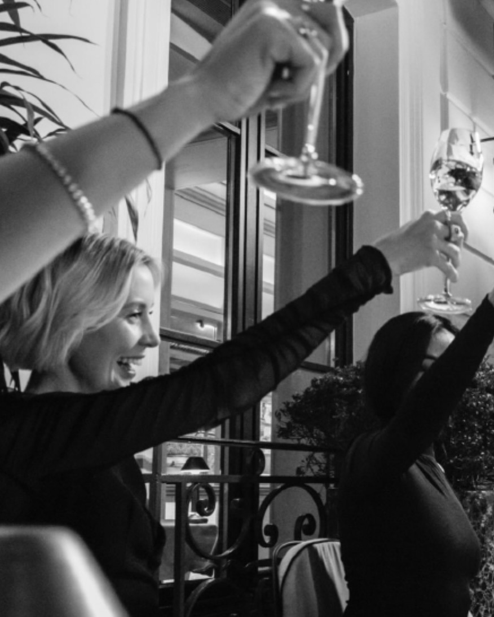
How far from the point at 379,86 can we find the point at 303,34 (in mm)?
3900

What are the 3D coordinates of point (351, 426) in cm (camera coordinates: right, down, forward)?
(34, 39, 302)

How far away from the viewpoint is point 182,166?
316cm

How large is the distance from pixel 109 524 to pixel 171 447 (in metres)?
1.64

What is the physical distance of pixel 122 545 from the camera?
4.32 feet

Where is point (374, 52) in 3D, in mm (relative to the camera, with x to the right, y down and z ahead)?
(606, -1218, 4373)

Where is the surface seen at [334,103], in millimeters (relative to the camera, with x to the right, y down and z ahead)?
(408, -955, 4285)

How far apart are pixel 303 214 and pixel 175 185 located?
3.35ft

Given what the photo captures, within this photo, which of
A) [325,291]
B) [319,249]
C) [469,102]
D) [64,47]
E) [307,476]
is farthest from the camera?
[469,102]

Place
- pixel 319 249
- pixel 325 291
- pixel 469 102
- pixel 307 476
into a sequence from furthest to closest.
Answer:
pixel 469 102 > pixel 319 249 > pixel 307 476 > pixel 325 291

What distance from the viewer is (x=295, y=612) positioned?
5.38 ft

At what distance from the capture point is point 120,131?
51 cm

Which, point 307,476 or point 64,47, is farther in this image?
point 307,476

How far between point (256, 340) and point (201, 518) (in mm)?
1874

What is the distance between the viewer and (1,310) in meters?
1.38

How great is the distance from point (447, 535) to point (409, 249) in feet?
2.80

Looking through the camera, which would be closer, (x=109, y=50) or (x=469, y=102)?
(x=109, y=50)

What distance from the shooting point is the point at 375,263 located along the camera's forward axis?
3.97 feet

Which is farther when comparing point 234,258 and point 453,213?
point 234,258

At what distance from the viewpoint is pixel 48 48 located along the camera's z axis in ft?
7.23

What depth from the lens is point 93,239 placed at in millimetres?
1380

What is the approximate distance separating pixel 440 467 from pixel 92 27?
4.61 feet

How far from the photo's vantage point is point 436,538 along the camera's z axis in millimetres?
1825
